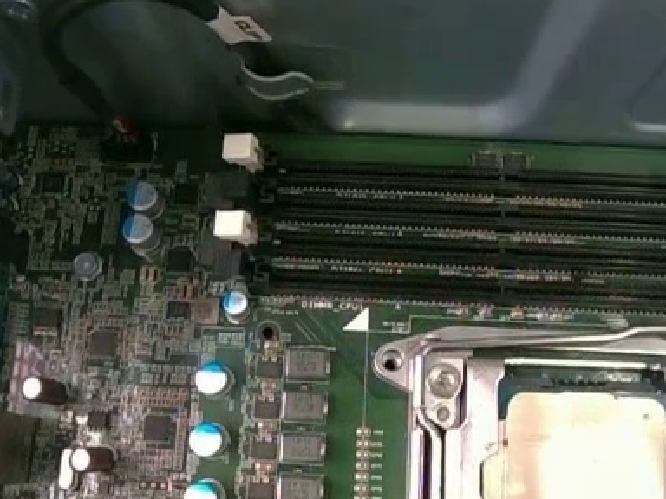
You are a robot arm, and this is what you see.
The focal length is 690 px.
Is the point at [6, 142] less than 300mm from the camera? yes
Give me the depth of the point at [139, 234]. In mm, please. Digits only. 179
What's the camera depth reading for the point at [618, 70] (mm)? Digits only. 163
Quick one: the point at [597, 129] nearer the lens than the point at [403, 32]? no
